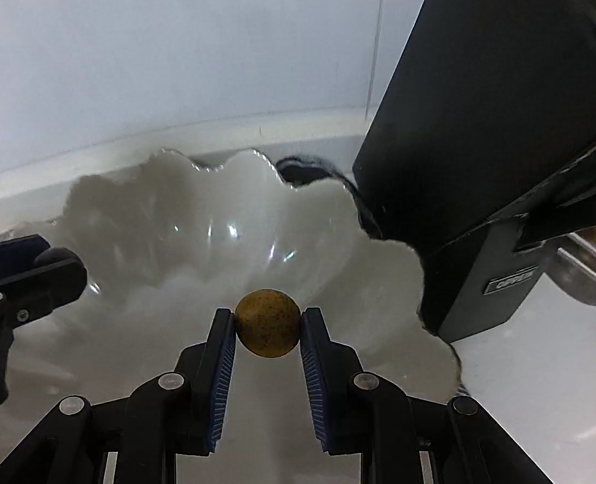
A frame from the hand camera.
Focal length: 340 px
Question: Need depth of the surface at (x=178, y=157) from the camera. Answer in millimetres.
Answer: The camera is 216 millimetres from the surface at (x=178, y=157).

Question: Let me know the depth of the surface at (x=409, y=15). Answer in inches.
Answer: Its depth is about 8.2 inches.

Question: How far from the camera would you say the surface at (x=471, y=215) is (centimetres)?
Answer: About 13.4 centimetres.

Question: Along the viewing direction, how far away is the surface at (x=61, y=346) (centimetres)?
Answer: 18.2 centimetres.

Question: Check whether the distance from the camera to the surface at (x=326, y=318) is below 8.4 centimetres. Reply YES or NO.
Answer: NO.

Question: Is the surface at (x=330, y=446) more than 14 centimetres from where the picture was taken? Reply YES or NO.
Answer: NO.

